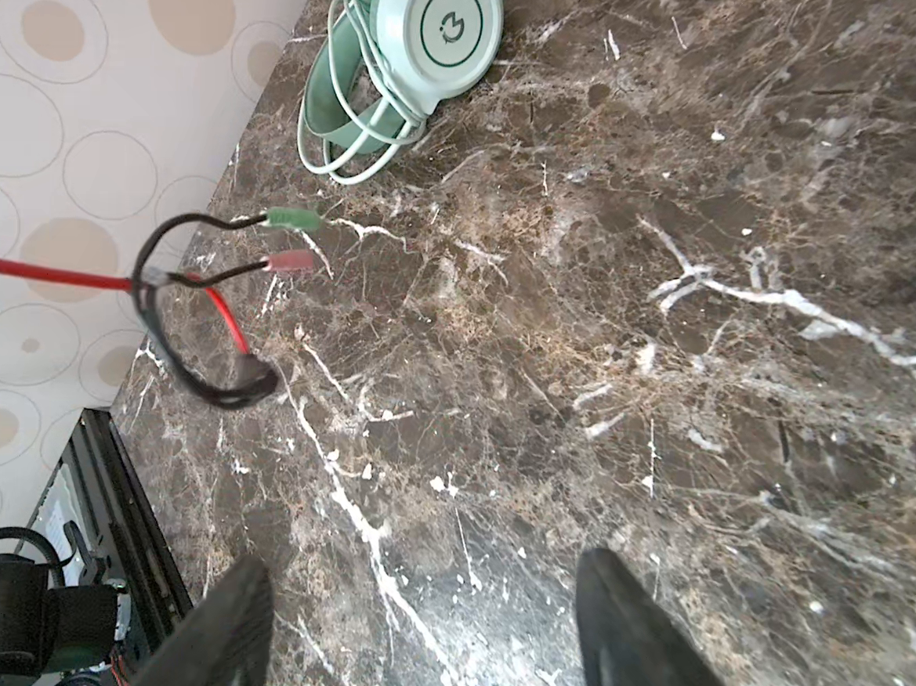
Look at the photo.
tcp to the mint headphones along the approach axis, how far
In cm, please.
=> Depth-wise, along the approach, the mint headphones lies in front of the fingers by 34.9 centimetres.
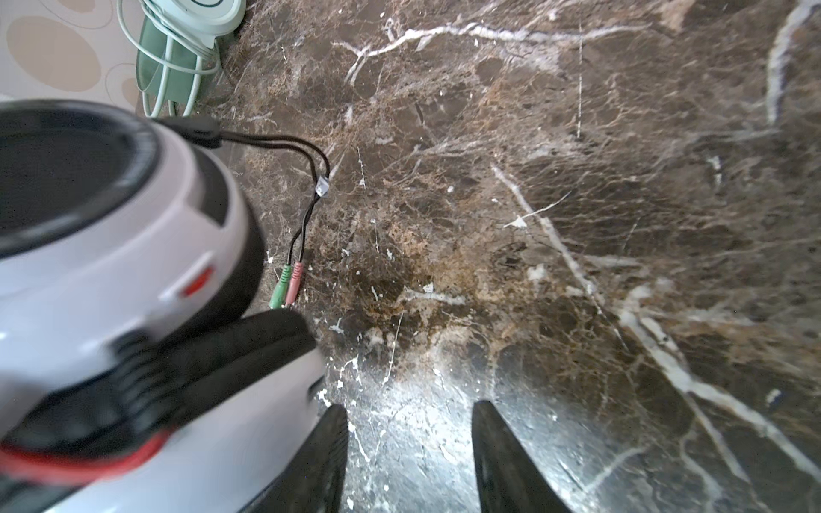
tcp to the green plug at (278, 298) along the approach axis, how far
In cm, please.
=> Depth-wise, along the approach, the green plug at (278, 298) lies in front of the fingers by 14.2 centimetres.
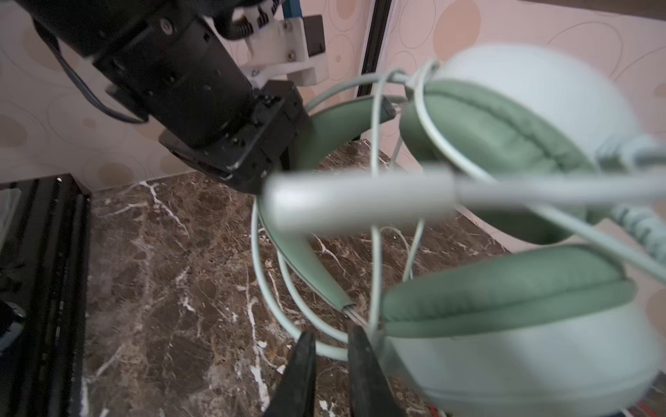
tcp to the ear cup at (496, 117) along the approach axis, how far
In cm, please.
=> Depth-wise, along the approach, the ear cup at (496, 117) lies in front of the fingers by 2.5 centimetres.
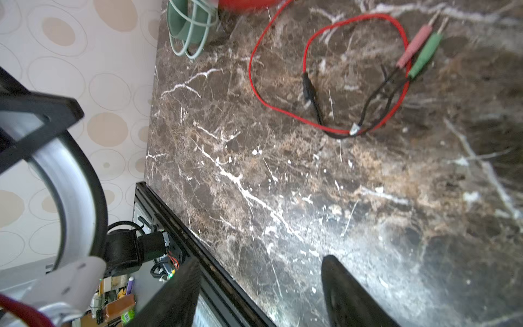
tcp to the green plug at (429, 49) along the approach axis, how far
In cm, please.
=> Depth-wise, along the approach, the green plug at (429, 49) lies in front of the fingers by 11.8 centimetres.
